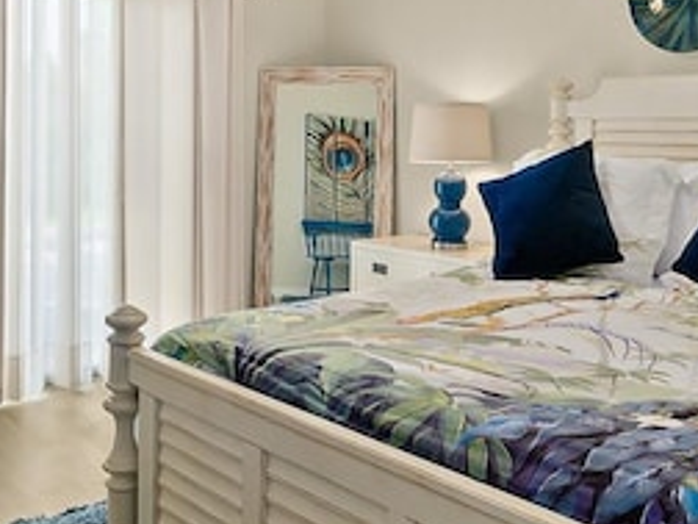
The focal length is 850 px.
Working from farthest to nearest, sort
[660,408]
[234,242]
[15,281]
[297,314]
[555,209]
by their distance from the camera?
[234,242], [15,281], [555,209], [297,314], [660,408]

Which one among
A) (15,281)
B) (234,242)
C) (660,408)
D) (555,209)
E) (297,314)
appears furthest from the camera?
(234,242)

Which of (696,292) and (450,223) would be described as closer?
(696,292)

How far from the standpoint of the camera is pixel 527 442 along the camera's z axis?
1.58 meters

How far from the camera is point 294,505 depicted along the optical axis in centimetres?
193

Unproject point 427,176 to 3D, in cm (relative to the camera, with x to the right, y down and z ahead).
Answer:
(44, -50, 475)

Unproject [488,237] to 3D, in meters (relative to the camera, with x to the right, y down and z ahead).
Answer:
(0.72, -0.15, 4.40)

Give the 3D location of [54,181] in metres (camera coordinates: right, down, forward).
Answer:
(-1.47, -0.41, 4.15)

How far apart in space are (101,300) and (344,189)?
1.51m

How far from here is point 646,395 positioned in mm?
1815

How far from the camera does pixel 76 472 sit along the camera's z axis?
3377 mm

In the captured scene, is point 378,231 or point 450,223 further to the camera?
point 378,231

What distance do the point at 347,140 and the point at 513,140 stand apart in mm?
1084

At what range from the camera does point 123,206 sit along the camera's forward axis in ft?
14.3

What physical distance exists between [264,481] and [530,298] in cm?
112

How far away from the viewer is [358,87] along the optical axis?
4.89 m

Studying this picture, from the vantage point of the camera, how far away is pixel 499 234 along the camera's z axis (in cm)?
316

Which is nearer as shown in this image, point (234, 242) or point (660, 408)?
point (660, 408)

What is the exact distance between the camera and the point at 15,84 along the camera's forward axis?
12.9 ft

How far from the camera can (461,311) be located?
8.34 feet

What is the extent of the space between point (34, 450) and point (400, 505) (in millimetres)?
2390

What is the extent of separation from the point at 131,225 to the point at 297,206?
100 cm

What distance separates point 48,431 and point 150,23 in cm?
209
